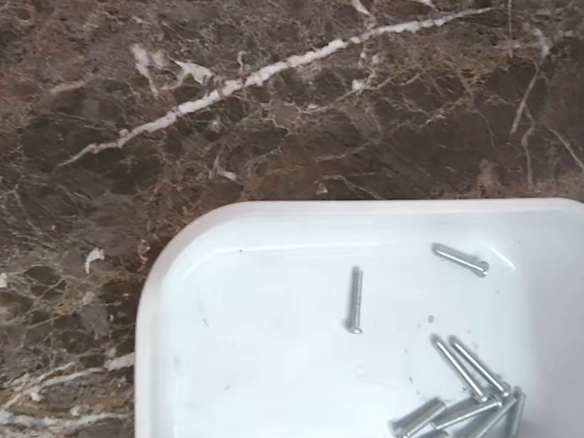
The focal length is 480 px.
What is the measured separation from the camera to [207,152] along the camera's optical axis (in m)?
0.256

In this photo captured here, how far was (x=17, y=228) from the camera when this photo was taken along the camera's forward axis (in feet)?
0.731

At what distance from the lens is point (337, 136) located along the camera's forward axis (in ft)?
0.921

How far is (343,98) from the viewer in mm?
283

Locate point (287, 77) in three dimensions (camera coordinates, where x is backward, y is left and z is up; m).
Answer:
(-0.273, 0.005, 0.075)

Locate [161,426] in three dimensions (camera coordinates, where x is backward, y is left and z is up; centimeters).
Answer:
(-23.5, 6.6, -9.7)

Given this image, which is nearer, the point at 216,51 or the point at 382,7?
the point at 216,51

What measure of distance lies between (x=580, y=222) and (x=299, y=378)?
0.524ft

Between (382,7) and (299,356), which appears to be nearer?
(299,356)

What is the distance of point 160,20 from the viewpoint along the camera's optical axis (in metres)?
0.252

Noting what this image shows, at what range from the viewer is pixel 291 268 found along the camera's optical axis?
0.867 ft

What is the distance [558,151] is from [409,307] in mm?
145

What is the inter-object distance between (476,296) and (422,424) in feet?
0.254

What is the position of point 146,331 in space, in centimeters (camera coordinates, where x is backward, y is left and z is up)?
(-17.8, 5.6, -4.0)

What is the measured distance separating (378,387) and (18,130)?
0.231 meters

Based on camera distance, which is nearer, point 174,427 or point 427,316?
point 174,427

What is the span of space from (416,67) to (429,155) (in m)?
0.051

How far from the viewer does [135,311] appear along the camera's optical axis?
0.238m

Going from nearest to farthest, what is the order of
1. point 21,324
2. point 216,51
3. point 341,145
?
point 21,324, point 216,51, point 341,145

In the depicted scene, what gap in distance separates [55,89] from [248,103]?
0.332 ft

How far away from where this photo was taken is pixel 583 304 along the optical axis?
274mm

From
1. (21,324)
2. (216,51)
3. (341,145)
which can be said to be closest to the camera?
(21,324)

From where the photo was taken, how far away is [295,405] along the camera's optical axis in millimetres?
260
